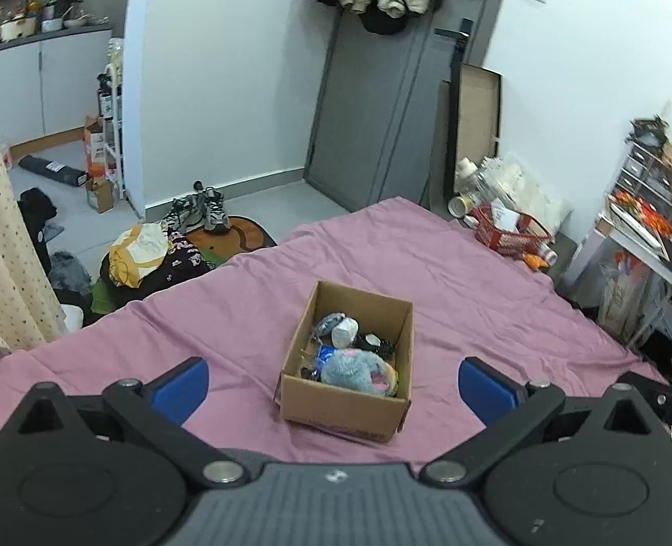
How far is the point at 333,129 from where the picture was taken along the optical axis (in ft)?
5.682

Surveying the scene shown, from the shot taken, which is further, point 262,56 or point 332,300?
point 262,56

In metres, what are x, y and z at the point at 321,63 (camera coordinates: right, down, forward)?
(-0.068, -0.974, 1.578)

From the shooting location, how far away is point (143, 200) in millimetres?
1366

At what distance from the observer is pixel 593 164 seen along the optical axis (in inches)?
38.69

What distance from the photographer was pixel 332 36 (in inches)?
59.45

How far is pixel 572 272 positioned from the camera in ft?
2.889

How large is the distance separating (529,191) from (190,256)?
1088mm

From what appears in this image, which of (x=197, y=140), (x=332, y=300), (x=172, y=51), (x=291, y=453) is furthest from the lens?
(x=197, y=140)

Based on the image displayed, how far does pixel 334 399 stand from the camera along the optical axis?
40.6 centimetres

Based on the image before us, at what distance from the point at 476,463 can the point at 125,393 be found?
0.267ft

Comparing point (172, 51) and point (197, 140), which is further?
point (197, 140)

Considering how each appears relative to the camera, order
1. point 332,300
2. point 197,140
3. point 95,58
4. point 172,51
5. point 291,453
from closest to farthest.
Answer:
point 291,453
point 332,300
point 172,51
point 197,140
point 95,58

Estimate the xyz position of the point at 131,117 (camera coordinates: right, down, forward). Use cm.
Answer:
(-78.1, -59.0, 121.4)

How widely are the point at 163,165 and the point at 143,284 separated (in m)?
0.584

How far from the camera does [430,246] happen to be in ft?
2.709

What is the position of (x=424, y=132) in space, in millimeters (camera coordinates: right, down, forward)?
(349, -557, 1409)

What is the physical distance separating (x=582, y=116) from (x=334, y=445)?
118.0cm

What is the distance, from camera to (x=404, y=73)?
136.1cm

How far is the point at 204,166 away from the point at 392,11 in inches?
38.41

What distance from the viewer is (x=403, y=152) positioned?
1.508m

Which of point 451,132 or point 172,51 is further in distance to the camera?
point 172,51

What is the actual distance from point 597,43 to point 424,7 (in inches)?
24.80
